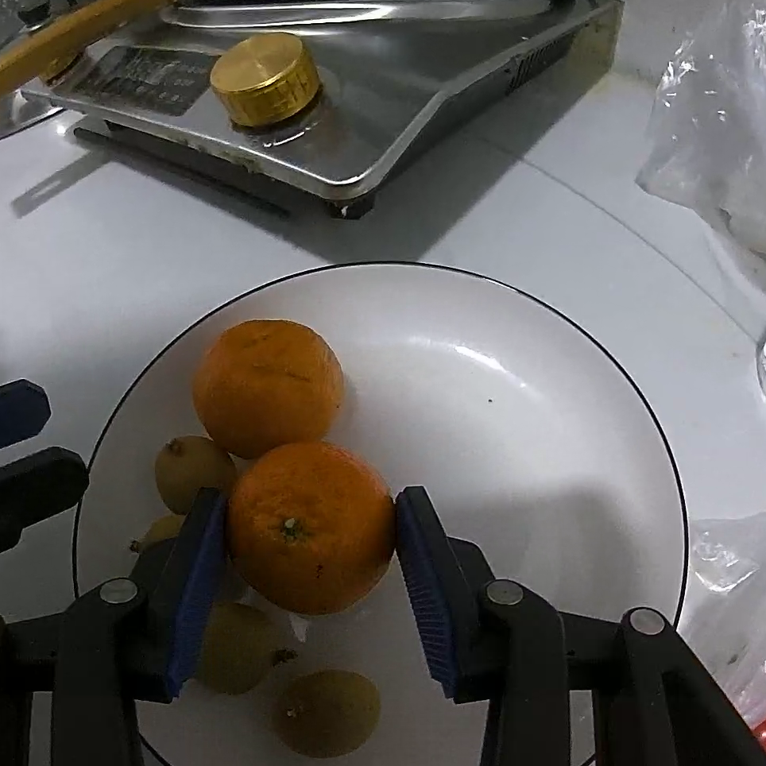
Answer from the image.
(1) Of the white plate and the orange at <310, 512>, which is a longer way from the camera?
Solution: The white plate
(2) What's the orange at <310, 512>'s width?
Solution: 0.039 m
